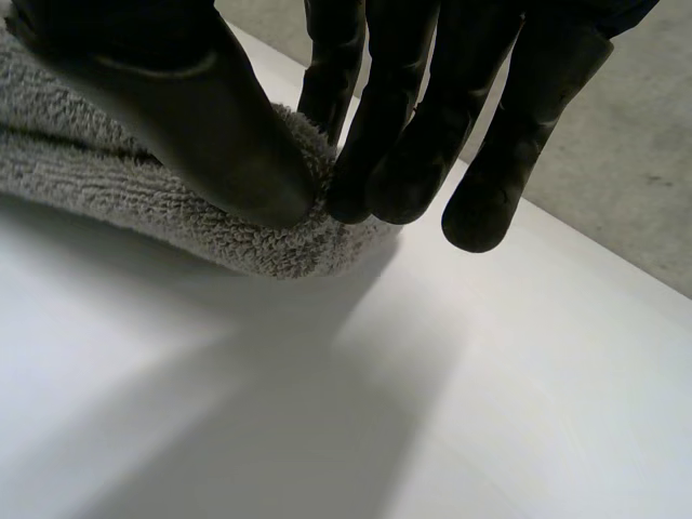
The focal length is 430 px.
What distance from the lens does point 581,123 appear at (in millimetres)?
578

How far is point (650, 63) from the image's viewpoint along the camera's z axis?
52.6cm

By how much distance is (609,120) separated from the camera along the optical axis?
562 mm

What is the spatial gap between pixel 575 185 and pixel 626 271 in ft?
0.455

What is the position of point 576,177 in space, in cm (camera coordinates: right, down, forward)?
(33.2, -11.1, 59.8)

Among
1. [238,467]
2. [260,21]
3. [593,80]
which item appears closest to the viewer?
[238,467]

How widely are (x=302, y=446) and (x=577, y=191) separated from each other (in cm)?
59.1

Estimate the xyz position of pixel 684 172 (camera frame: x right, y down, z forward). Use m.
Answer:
(0.437, -0.107, 0.538)

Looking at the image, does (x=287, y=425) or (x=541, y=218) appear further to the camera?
(x=541, y=218)

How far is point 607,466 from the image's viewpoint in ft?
0.674

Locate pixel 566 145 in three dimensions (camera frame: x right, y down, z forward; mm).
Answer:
(314, -155, 595)

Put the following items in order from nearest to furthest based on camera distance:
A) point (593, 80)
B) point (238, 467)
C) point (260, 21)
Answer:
point (238, 467)
point (593, 80)
point (260, 21)

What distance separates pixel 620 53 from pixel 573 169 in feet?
0.495

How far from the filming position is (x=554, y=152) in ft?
1.980

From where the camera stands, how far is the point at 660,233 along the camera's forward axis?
0.568 metres

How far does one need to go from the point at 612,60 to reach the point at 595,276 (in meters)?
0.295

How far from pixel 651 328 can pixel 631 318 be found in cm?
2.1

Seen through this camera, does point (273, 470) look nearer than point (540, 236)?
Yes

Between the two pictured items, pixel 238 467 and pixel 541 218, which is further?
pixel 541 218

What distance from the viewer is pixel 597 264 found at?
0.512 meters

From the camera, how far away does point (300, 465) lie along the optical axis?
0.148 m

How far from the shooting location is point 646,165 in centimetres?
55.5
